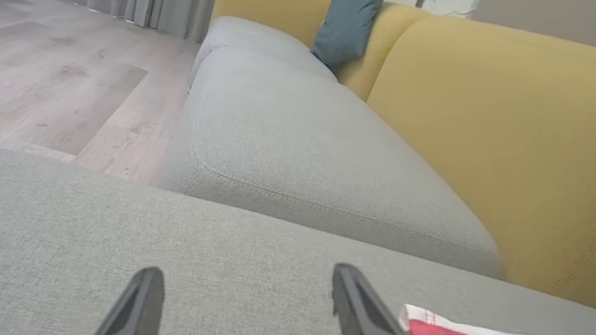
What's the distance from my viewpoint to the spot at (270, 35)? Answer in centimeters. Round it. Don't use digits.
two hundred twenty-one centimetres
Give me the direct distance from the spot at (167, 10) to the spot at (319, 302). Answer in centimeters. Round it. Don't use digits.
three hundred fifty-four centimetres
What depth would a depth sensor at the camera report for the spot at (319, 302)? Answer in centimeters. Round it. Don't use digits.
thirty-two centimetres
